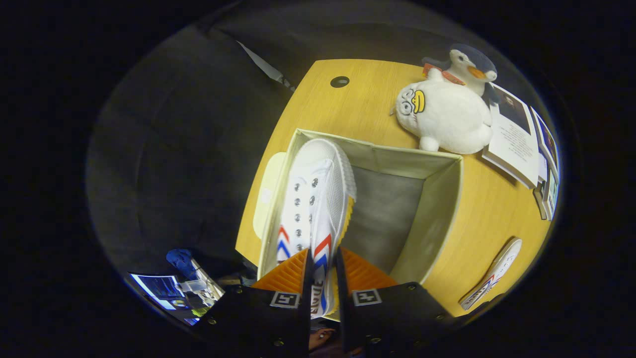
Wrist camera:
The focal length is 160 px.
Q: Give the depth of the desk seen at x=348, y=107 relative to the camera. Report lengths in millimeters.
A: approximately 193 mm
Q: What's the camera's distance to the point at x=330, y=92 (millimeters)?
A: approximately 207 mm
Q: What's the as-the-crow-flies distance from the point at x=381, y=210 to the desk seen at x=348, y=107 (millimeters)?
A: approximately 156 mm
Q: Estimate depth: the point at x=381, y=210. Report lengths in millimeters.
A: approximately 160 mm
Q: Work out how far the point at x=386, y=191 is from the camera's viewpoint. Report lengths in millimeters.
A: approximately 160 mm
Q: Which is more close to camera, the point at x=400, y=85 or the point at x=289, y=118?
A: the point at x=400, y=85
